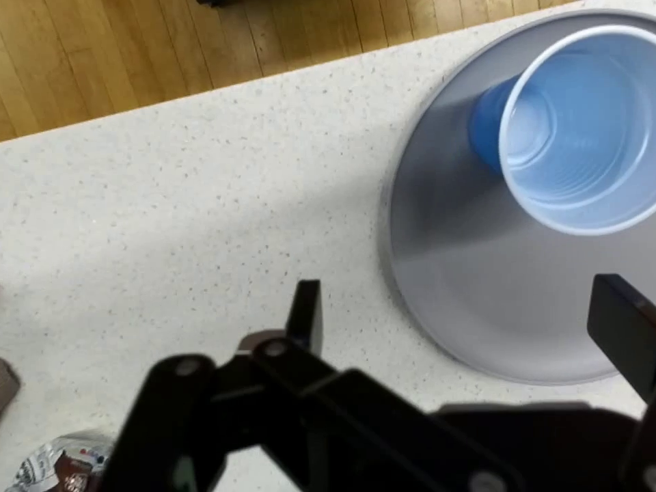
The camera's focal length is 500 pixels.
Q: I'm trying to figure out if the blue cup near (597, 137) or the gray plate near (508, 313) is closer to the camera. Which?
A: blue cup
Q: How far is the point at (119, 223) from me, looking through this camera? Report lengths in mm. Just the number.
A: 355
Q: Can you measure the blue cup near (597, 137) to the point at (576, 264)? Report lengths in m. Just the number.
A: 0.113
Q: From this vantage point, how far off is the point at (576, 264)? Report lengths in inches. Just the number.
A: 14.0
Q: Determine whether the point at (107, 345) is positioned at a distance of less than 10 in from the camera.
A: no
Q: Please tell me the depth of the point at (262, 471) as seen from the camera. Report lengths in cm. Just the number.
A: 41.7
